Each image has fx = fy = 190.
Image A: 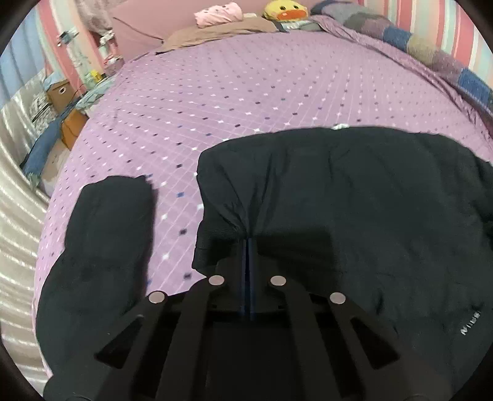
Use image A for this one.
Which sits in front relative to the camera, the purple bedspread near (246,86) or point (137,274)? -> Point (137,274)
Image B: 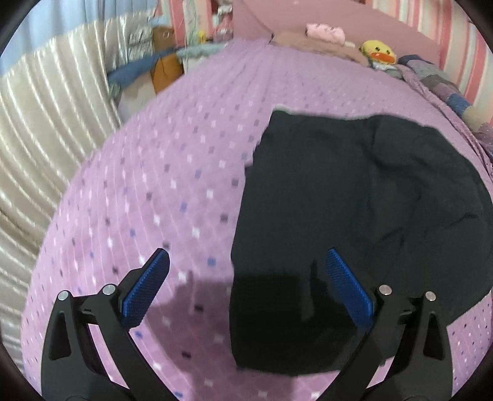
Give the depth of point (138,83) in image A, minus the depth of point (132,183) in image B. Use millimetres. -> 229 millimeters
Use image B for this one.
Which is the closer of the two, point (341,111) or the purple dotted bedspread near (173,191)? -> The purple dotted bedspread near (173,191)
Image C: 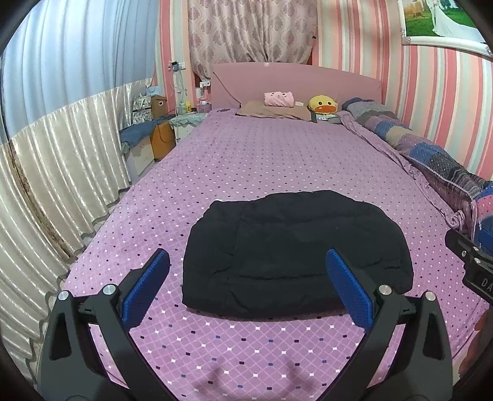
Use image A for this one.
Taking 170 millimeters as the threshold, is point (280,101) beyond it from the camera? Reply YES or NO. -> YES
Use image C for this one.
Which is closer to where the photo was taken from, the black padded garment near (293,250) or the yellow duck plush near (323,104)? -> The black padded garment
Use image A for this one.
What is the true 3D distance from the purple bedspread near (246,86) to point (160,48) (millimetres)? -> 878 millimeters
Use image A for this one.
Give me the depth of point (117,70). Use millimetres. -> 721 millimeters
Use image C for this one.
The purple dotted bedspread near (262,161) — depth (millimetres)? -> 908 millimeters
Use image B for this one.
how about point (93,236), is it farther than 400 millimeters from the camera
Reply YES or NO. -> NO
